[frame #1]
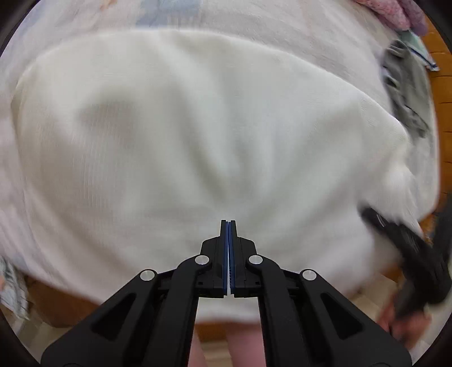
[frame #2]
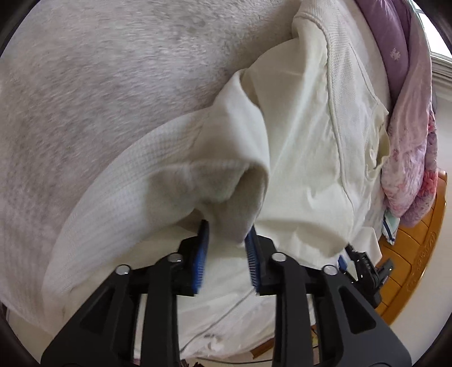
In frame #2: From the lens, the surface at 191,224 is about 12.3 cm away.
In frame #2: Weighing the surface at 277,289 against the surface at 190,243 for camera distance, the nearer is the surface at 277,289.
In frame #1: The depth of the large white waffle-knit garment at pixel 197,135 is 18.4 cm.
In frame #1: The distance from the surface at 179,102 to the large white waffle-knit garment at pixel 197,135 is 4.4 cm.
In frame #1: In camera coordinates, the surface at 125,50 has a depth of 13.9 cm.
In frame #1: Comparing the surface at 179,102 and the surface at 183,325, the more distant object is the surface at 179,102.
